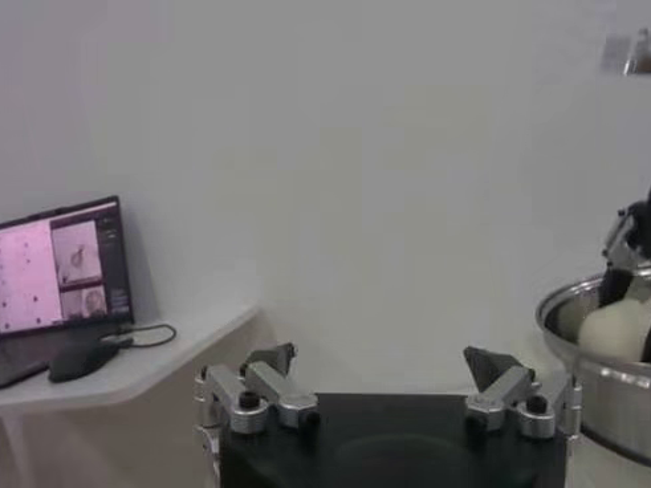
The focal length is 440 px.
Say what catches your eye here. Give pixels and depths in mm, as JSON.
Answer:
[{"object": "laptop", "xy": [55, 271], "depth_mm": 935}]

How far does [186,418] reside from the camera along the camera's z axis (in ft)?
3.065

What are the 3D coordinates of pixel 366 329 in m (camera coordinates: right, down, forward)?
(0.076, 0.155, 0.789)

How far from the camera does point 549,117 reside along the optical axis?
0.650 m

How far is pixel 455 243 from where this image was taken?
0.721 meters

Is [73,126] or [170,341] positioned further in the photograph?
[73,126]

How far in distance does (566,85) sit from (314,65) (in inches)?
16.43

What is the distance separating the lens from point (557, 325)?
418mm

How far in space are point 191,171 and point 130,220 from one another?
18.0cm

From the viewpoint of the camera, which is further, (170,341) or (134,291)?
(134,291)

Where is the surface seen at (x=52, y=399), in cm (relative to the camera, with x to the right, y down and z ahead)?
(-32.5, 18.6, 54.6)

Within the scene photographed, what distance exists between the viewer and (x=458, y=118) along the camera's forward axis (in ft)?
2.294

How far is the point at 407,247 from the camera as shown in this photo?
749 millimetres

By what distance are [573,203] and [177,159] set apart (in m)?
0.726

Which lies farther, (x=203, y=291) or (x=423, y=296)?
(x=203, y=291)

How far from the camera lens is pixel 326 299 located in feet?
2.654

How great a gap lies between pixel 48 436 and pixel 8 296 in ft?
1.140

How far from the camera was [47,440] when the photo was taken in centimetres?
106.4
